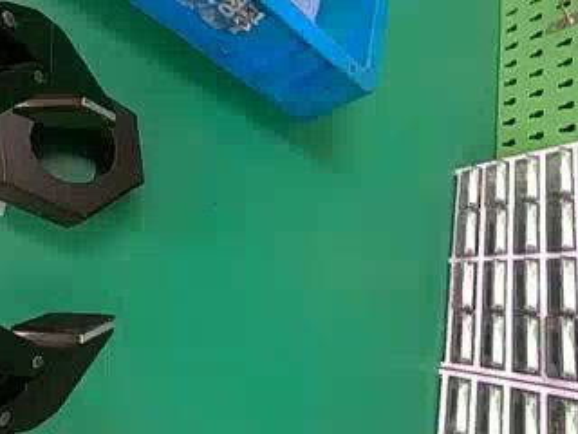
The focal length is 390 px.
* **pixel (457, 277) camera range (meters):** 0.603
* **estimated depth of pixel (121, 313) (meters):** 0.298
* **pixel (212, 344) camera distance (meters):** 0.345
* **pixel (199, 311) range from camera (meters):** 0.341
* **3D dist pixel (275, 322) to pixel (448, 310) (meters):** 0.330
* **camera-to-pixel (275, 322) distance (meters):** 0.394
